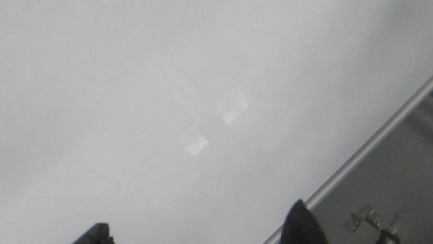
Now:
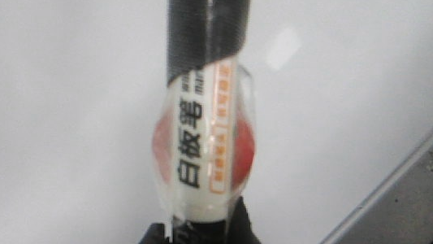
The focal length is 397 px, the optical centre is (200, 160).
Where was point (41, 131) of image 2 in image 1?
[30, 113]
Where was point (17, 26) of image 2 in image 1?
[28, 24]
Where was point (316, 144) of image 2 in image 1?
[251, 160]
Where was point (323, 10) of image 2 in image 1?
[257, 51]
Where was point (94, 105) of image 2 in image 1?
[77, 97]
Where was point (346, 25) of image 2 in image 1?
[273, 65]
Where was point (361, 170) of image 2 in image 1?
[287, 190]
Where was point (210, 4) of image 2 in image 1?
out of view
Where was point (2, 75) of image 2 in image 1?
[9, 60]
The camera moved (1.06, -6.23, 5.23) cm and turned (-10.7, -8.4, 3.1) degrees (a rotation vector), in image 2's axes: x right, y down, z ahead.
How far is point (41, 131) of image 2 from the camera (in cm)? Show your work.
Same point in image 1: (30, 113)
Lens distortion: small
Without the rotation = (30, 113) rotated by (10.7, 8.4, -3.1) degrees = (86, 47)
Parallax in y = 47 - 131 = -84 px
Pixels from centre = 47 - 160 = -113 px
Depth = (focal length * move down - pixels from centre * move ahead) / parallax = (397 * (-6.23) - (-113) * 5.23) / (-84) = (-2473.31 - (-590.99)) / (-84) = -1882.32 / (-84) = 22.4 cm
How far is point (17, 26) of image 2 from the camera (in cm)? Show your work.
Same point in image 1: (28, 24)
Lens distortion: small
Without the rotation = (28, 24) rotated by (10.7, 8.4, -3.1) degrees = (73, -47)
Parallax in y = -47 - 26 = -73 px
Pixels from centre = -47 - 160 = -207 px
Depth = (focal length * move down - pixels from centre * move ahead) / parallax = (397 * (-6.23) - (-207) * 5.23) / (-73) = (-2473.31 - (-1082.61)) / (-73) = -1390.7 / (-73) = 19.1 cm
